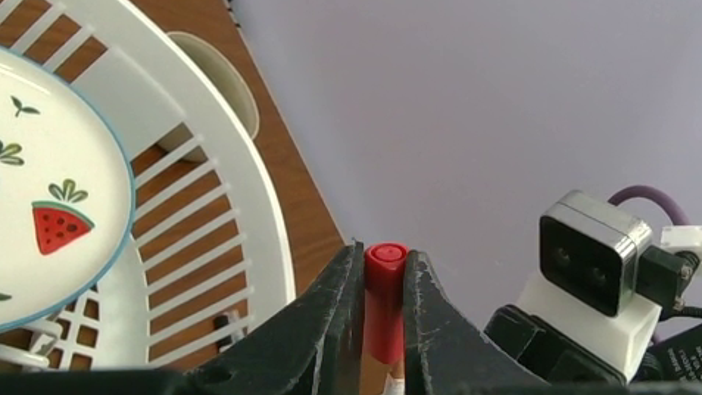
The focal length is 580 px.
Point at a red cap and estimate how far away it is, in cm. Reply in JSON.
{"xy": [384, 260], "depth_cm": 13.9}
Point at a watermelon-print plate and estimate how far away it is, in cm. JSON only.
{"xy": [34, 193], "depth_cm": 34.9}
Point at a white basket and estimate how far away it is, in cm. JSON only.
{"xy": [208, 255], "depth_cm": 43.9}
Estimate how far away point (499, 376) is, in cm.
7.4
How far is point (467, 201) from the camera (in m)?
0.825
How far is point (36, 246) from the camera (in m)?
0.330
